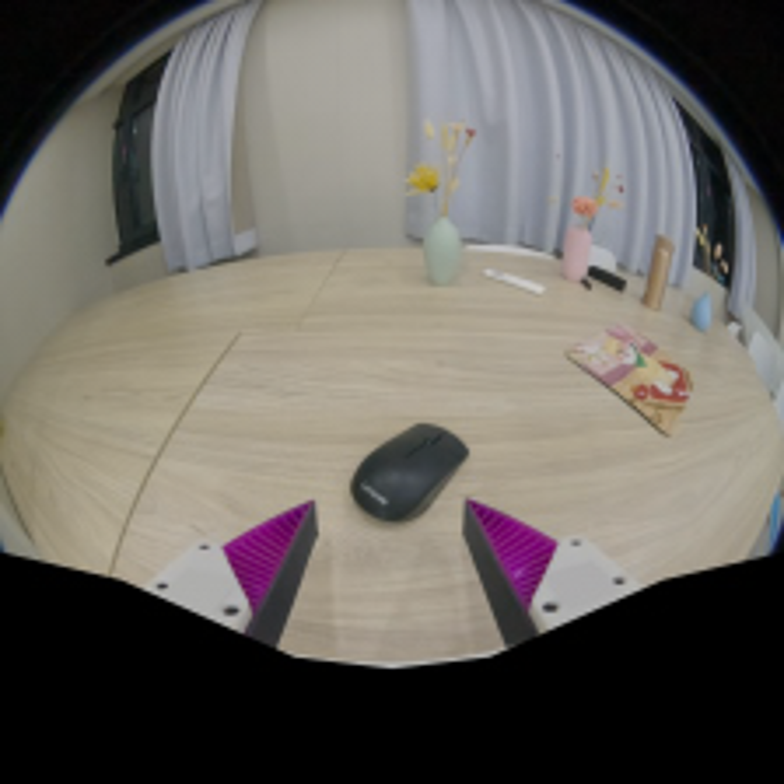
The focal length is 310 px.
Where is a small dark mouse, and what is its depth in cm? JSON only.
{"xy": [397, 484], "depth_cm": 21.4}
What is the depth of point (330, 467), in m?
0.261
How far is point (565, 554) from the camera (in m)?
0.086
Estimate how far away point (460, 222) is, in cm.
109.7
